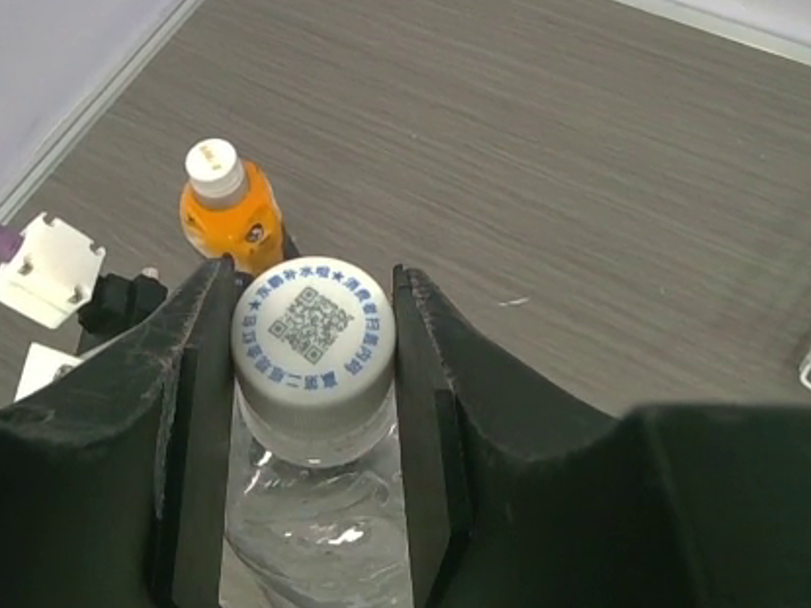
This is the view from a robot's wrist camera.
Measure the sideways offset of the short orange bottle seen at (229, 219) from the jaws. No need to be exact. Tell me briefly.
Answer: 0.06 metres left or so.
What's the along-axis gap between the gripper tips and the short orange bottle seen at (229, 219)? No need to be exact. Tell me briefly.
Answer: Something like 0.19 metres.
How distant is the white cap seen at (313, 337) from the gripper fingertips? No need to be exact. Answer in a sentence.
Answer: That's about 0.02 metres.
